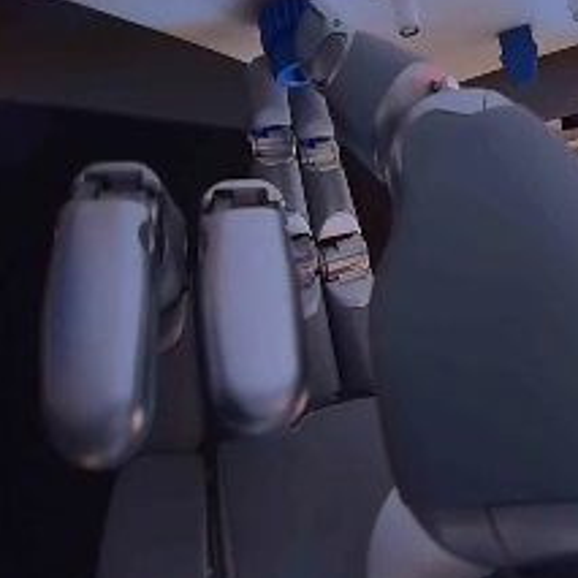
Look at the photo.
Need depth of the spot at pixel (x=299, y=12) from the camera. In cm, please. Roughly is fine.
11 cm

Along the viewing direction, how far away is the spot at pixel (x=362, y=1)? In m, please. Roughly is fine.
0.12 m

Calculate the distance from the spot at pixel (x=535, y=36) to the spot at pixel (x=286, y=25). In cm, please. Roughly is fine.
15 cm

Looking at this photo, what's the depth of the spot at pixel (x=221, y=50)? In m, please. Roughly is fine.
0.14 m

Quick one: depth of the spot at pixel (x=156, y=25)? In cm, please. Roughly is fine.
12 cm

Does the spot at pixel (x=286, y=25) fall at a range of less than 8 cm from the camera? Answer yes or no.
no

